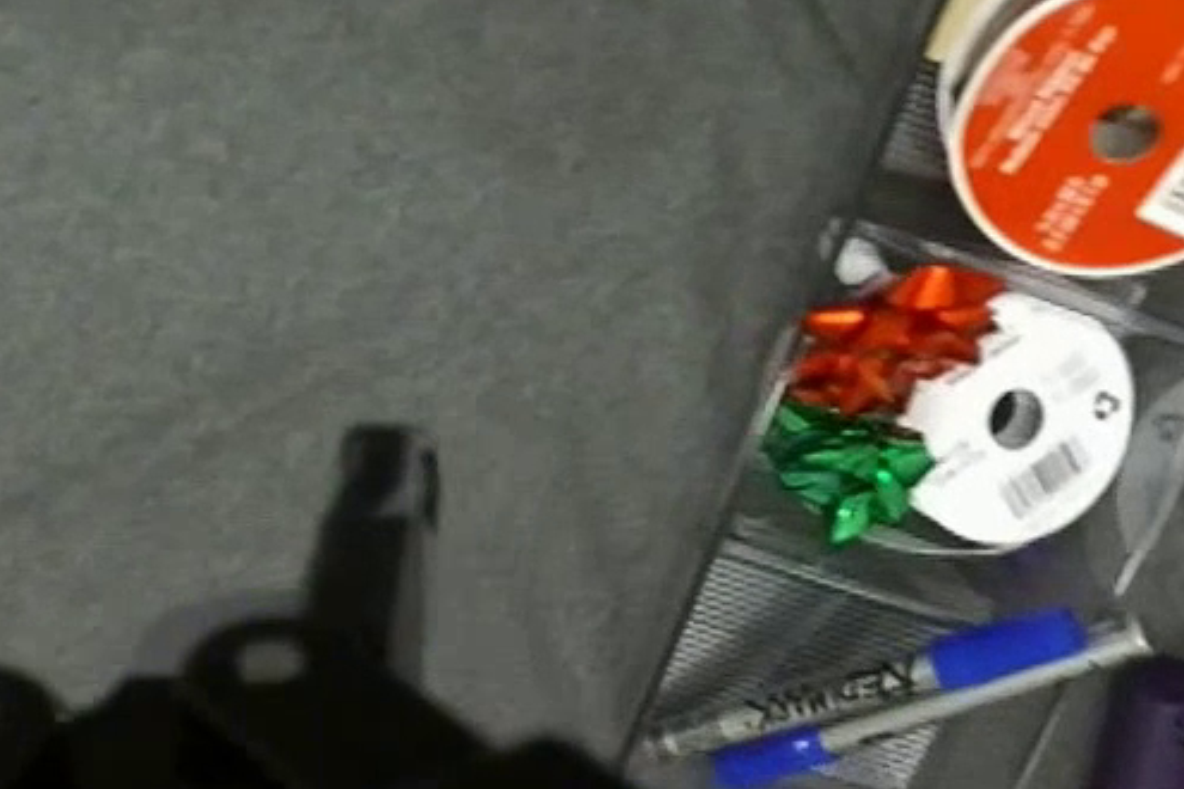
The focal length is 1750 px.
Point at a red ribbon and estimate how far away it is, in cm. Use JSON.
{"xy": [905, 333], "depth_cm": 55.4}
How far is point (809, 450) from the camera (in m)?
0.576
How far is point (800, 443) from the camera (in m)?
0.581
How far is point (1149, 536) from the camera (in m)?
0.604
